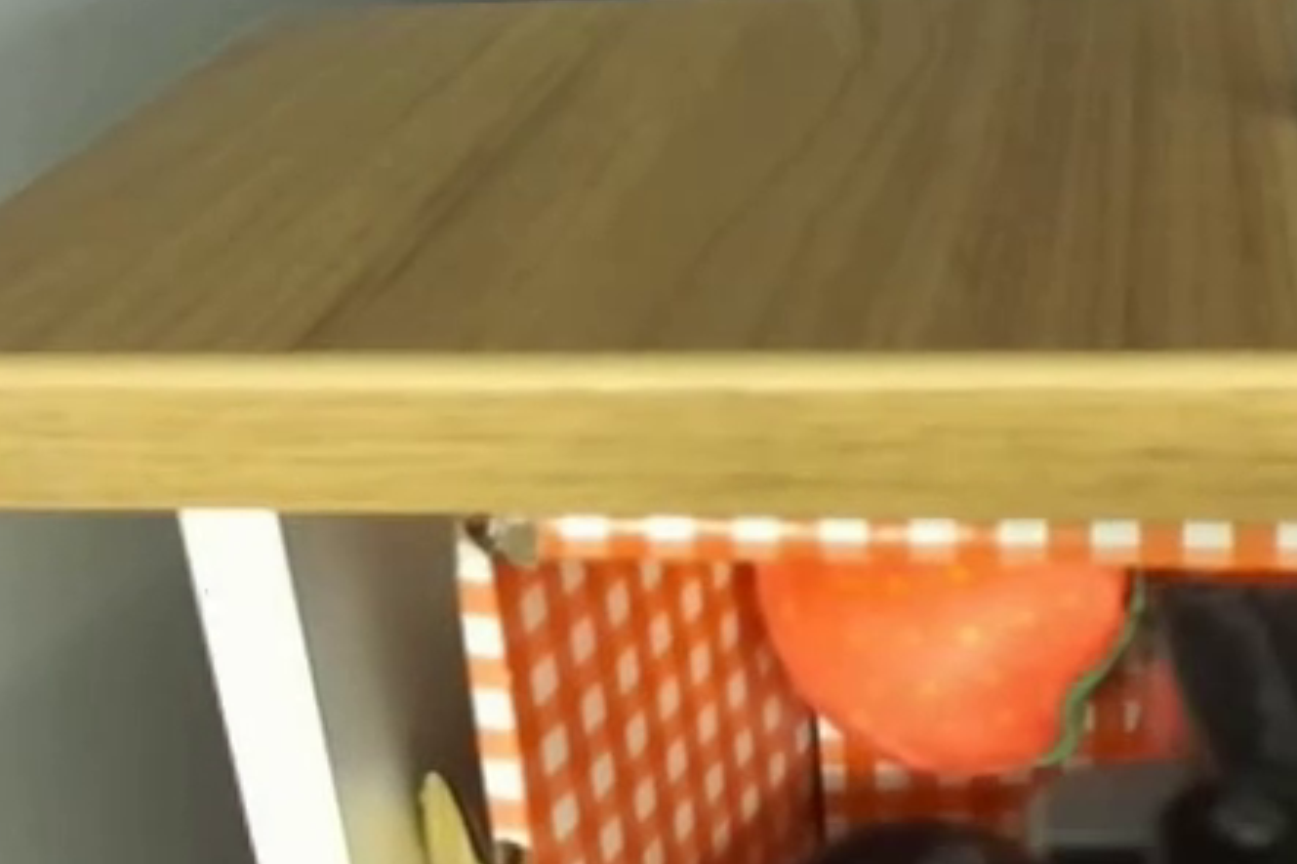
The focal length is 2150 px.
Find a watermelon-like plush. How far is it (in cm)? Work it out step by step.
Location: (941, 657)
Endpoints: (784, 666), (1103, 670)
Apparent size = √((1103 - 784)² + (670 - 666)²) = 319 px
Real size ≈ 4.6 cm
Depth = focal length × real size / apparent size = 2150 × 4.6 / 319 = 31.0 cm
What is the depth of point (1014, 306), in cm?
22.6
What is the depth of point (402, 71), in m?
0.330
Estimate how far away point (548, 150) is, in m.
0.286
